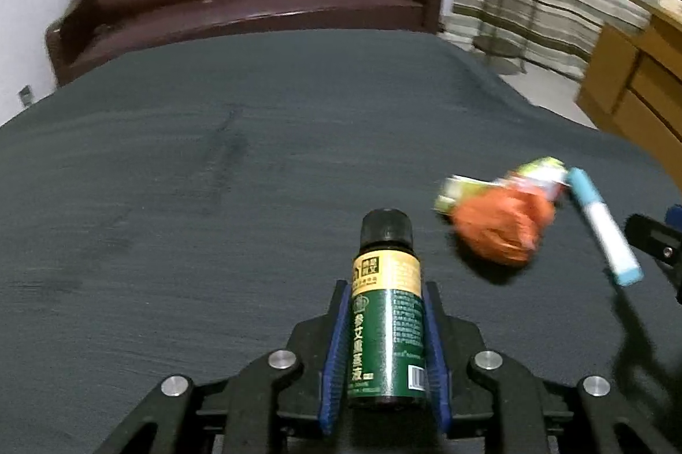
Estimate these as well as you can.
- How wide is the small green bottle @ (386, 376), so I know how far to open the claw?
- Roughly 2.2 cm.
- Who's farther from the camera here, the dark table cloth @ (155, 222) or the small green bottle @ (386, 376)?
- The dark table cloth.
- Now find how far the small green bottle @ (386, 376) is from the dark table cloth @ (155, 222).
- Roughly 16.5 cm.
